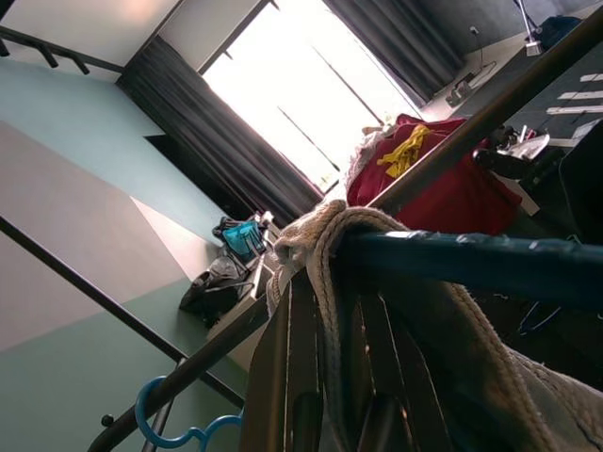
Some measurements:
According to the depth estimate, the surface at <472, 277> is 69 mm from the camera.
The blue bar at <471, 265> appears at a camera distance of 69 mm.
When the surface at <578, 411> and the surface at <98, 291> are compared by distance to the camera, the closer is the surface at <578, 411>.
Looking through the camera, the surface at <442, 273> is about 73 mm away.
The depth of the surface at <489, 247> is 67 mm.
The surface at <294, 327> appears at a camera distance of 76 mm.
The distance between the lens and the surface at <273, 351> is 74 mm.
